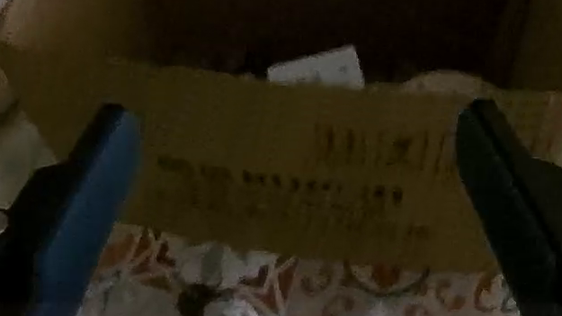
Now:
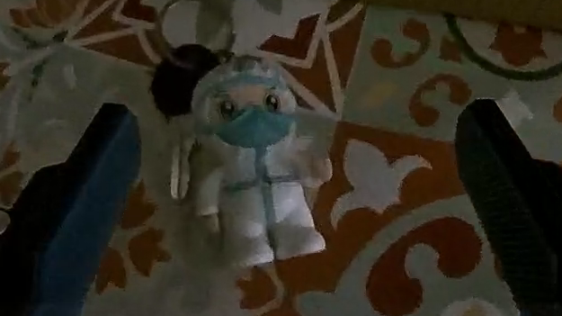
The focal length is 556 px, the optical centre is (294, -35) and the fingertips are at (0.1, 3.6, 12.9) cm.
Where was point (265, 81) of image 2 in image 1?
[241, 307]
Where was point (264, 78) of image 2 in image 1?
[240, 306]
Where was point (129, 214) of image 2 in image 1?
out of view
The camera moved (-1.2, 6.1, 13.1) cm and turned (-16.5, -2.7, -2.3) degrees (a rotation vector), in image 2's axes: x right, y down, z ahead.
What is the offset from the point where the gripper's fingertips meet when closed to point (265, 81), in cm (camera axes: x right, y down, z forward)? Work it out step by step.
In image 1: (241, 307)
Lens distortion: too large to triangulate
Estimated depth ≈ 12.9 cm
Right of the camera = (x − centre x) × depth / focal length = (265 − 294) × 12.9 / 556 = -0.7 cm
Down from the camera = (y − centre y) × depth / focal length = (81 − (-35)) × 12.9 / 556 = 2.7 cm
Offset = (right, down, depth) − fingertips = (-0.7, 2.7, 12.9) − (0.1, 3.6, 12.9) = (-0.8, -0.9, 0.0) cm
Between the fingers? yes
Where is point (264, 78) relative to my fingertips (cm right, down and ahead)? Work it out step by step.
In image 1: (240, 306)
Lens distortion: too large to triangulate
Estimated depth ≈ 12.9 cm
Right of the camera = (x − centre x) × depth / focal length = (264 − 294) × 12.9 / 556 = -0.7 cm
Down from the camera = (y − centre y) × depth / focal length = (78 − (-35)) × 12.9 / 556 = 2.6 cm
Offset = (right, down, depth) − fingertips = (-0.7, 2.6, 12.9) − (0.1, 3.6, 12.9) = (-0.8, -1.0, 0.0) cm
Between the fingers? yes
